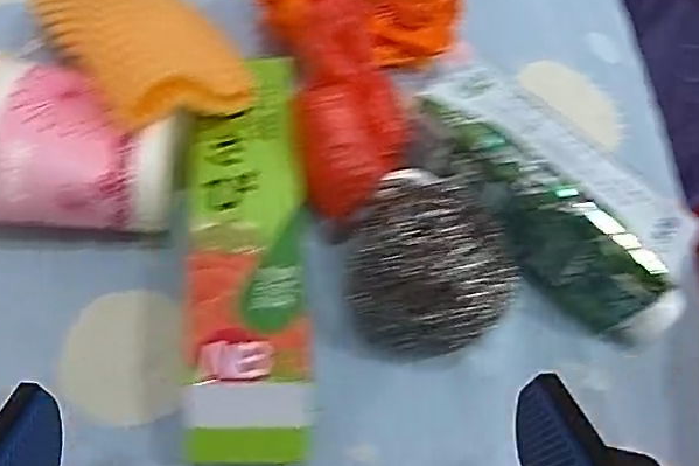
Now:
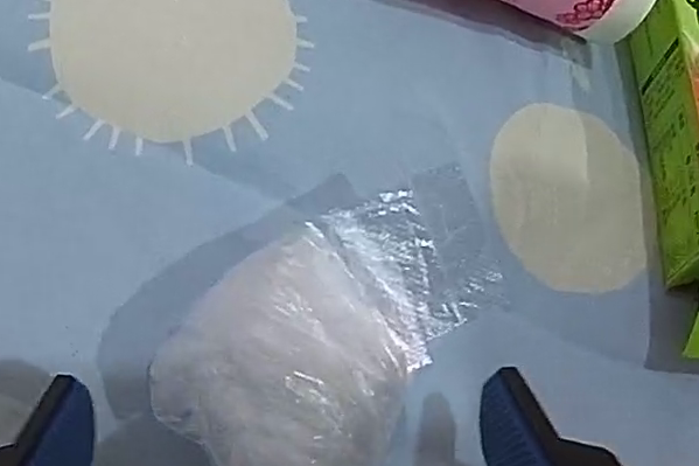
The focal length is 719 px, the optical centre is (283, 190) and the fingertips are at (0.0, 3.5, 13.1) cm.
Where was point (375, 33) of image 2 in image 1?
out of view
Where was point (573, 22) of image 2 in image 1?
[121, 228]
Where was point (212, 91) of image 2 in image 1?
out of view
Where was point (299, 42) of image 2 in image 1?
out of view
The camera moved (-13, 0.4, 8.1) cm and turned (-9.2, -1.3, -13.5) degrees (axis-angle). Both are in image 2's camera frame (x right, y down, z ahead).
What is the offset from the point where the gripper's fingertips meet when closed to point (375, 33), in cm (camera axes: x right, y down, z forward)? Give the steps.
In image 1: out of view, so can't triangulate
Depth ≈ 18.1 cm
Right of the camera = (x − centre x) × depth / focal length = (375 − 283) × 18.1 / 719 = 2.3 cm
Down from the camera = (y − centre y) × depth / focal length = (33 − 190) × 18.1 / 719 = -4.0 cm
Offset = (right, down, depth) − fingertips = (2.3, -4.0, 18.1) − (0.0, 3.5, 13.1) = (2.3, -7.5, 5.0) cm
Between the fingers? no
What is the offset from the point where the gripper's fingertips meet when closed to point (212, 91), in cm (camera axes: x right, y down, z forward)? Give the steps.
In image 1: out of view, so can't triangulate
Depth ≈ 16.4 cm
Right of the camera = (x − centre x) × depth / focal length = (212 − 283) × 16.4 / 719 = -1.6 cm
Down from the camera = (y − centre y) × depth / focal length = (91 − 190) × 16.4 / 719 = -2.3 cm
Offset = (right, down, depth) − fingertips = (-1.6, -2.3, 16.4) − (0.0, 3.5, 13.1) = (-1.6, -5.8, 3.3) cm
Between the fingers? no
